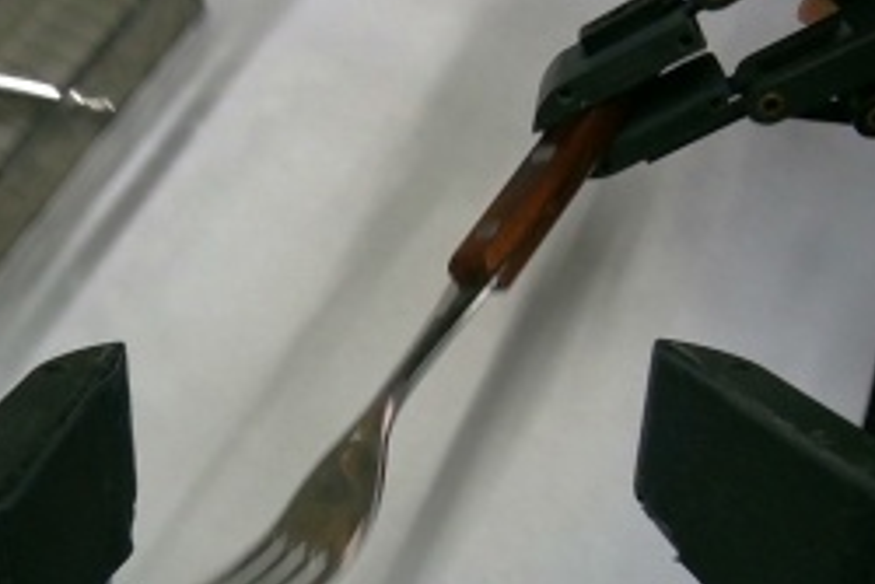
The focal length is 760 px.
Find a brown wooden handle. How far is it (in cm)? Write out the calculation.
Location: (505, 236)
Endpoints: (516, 176), (560, 210)
Size in the image = sqrt((560 - 516)^2 + (210 - 176)^2) = 56 px
Actual size: about 1.2 cm
Depth = focal length * actual size / size in the image = 760 * 1.2 / 56 = 16.3 cm
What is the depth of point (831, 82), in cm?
16.3
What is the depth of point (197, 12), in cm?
26.3
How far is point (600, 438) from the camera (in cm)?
21.3
